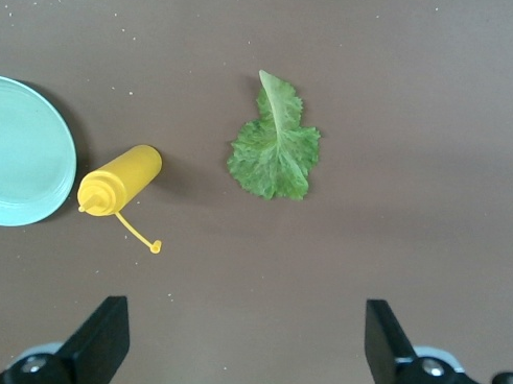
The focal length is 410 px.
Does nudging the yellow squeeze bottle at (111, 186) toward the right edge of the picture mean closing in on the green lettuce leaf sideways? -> yes
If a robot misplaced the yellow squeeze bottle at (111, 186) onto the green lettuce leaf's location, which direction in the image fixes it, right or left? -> left
